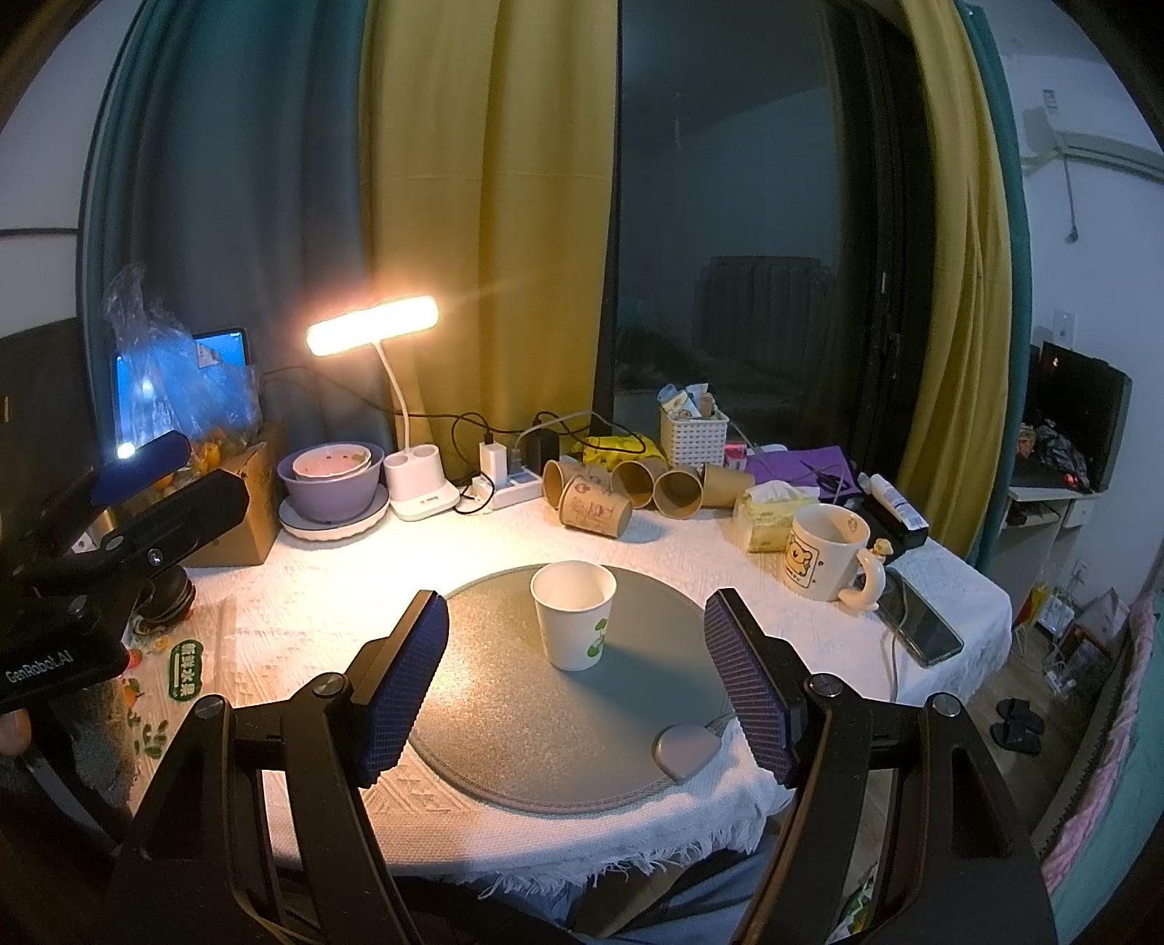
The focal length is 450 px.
<question>Suppose the desk lamp were placed in the white mug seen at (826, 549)'s spot. Would it appear larger in the camera image than it does now?
1. yes
2. no</question>
<answer>1</answer>
<question>To stop the cup from being pushed sideways into the phone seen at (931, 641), which side of the cup should a stopper go on, left or right, as the camera sees it?
1. left
2. right</question>
<answer>2</answer>
<question>For someone opposite the camera, to bring the desk lamp closer to the phone, should I say move it to your right or left?
1. right
2. left</question>
<answer>2</answer>
<question>In a list sorted by increasing x-coordinate, would an object exactly at the image centre come after or before the white mug?
1. after
2. before</question>
<answer>2</answer>
<question>Always grabbing the rightmost remaining item in view, which of the cup or the white mug gets picked second?
1. the cup
2. the white mug</question>
<answer>1</answer>
